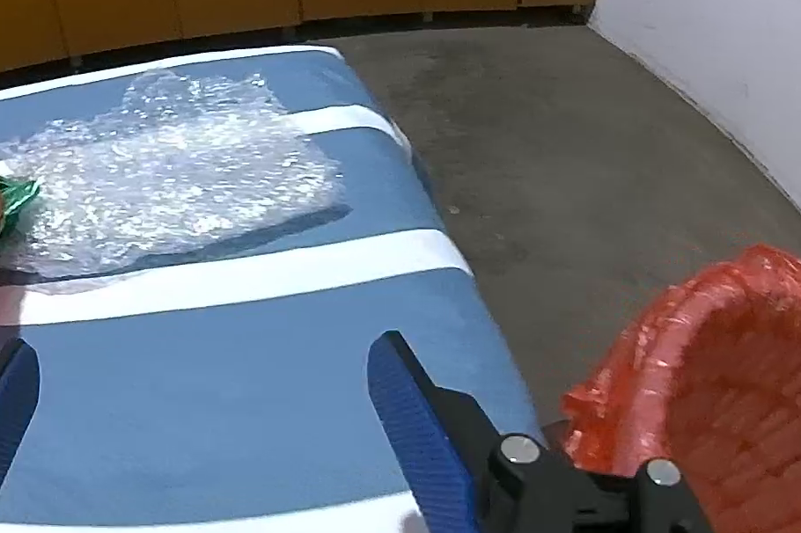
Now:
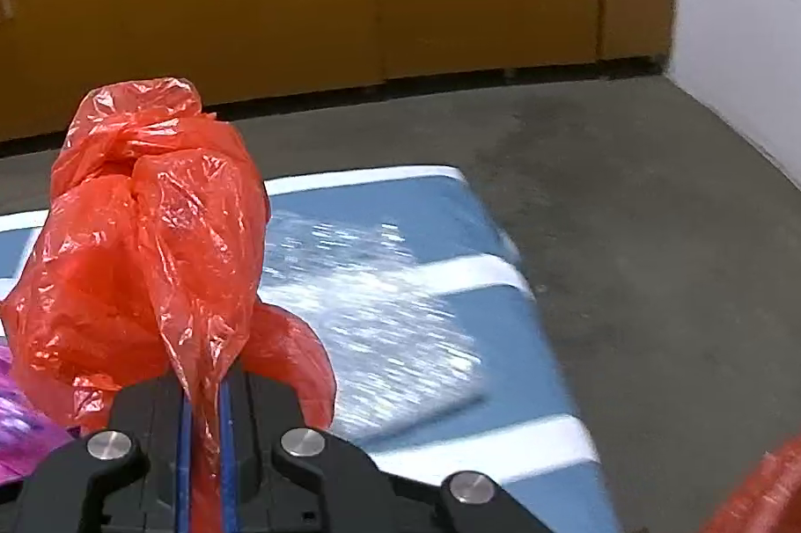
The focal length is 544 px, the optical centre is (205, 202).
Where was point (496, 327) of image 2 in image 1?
[361, 159]
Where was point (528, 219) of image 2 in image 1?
[440, 147]
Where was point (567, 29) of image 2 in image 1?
out of view
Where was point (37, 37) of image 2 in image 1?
out of view
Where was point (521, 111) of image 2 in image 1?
[438, 52]
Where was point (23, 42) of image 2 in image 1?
out of view
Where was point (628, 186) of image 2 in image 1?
[544, 121]
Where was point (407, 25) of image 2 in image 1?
out of view
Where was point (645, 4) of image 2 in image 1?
out of view
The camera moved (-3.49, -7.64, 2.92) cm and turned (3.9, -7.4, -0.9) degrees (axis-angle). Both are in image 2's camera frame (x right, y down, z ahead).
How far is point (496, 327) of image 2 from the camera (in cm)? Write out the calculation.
In image 1: (361, 159)
Lens distortion: too large to triangulate
Depth by eye ≈ 27.8 cm
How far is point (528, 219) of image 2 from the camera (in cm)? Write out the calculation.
In image 1: (440, 147)
Lens distortion: too large to triangulate
Depth by eye ≈ 106.6 cm
